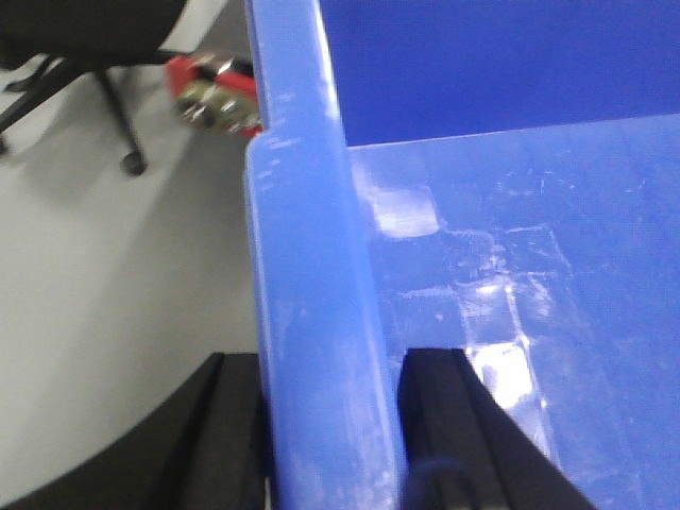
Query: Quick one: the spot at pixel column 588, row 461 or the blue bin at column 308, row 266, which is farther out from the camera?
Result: spot at pixel column 588, row 461
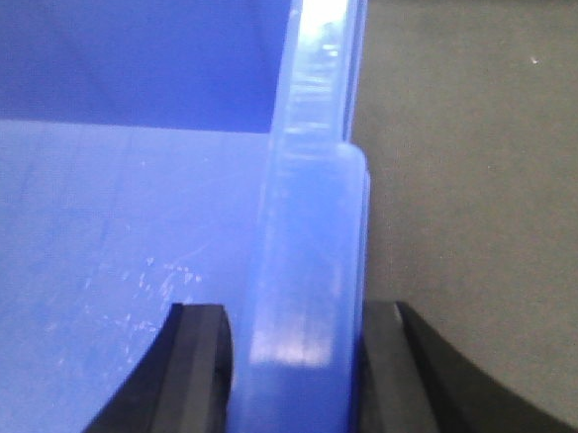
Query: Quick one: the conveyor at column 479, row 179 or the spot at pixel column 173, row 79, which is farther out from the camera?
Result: conveyor at column 479, row 179
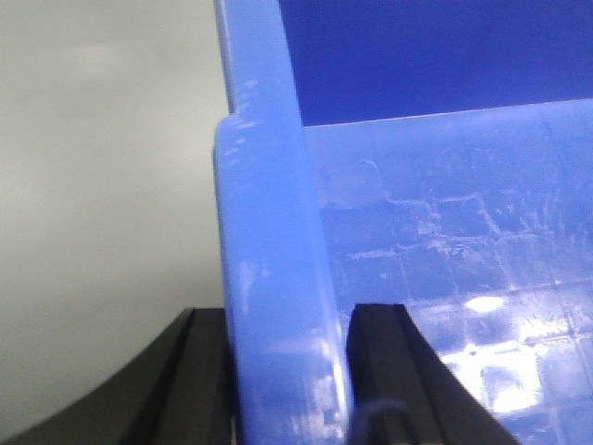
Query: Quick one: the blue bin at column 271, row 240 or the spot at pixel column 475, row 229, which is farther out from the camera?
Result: spot at pixel column 475, row 229
